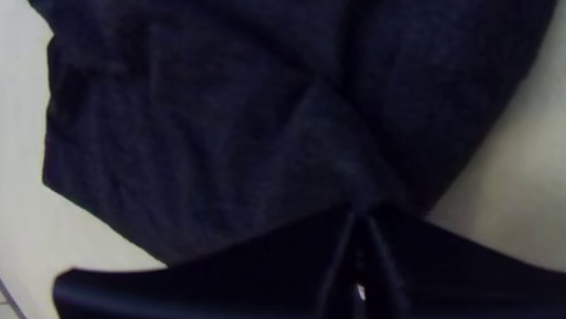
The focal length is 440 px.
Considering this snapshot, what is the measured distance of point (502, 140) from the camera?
11.4cm

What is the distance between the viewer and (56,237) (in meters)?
0.226

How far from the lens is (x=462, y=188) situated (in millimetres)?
122

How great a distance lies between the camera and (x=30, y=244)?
0.246 metres

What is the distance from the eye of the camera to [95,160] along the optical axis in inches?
6.97

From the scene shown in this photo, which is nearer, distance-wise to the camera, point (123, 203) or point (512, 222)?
point (512, 222)

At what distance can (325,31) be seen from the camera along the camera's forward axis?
0.119 m

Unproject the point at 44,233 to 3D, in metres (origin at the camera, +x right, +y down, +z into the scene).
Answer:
(-0.144, 0.048, 0.233)

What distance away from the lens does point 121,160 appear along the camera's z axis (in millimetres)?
170

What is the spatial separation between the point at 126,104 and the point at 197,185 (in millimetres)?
46

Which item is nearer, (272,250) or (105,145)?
(272,250)

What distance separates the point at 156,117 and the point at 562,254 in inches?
5.70

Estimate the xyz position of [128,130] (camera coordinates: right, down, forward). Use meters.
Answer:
(-0.061, -0.010, 0.166)

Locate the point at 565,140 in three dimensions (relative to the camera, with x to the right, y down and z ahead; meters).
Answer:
(0.079, -0.003, 0.105)

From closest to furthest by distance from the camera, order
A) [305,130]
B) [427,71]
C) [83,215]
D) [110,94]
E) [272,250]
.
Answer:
[272,250], [427,71], [305,130], [110,94], [83,215]

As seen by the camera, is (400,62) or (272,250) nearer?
(272,250)

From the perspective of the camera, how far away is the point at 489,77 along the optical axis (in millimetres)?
97

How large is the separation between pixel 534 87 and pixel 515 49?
0.019 meters

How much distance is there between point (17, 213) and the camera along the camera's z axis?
24.6 cm

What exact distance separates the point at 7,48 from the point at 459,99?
9.75 inches

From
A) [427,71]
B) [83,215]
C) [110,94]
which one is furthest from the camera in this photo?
[83,215]

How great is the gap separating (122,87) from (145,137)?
2.3cm

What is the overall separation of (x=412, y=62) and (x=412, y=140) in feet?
0.070
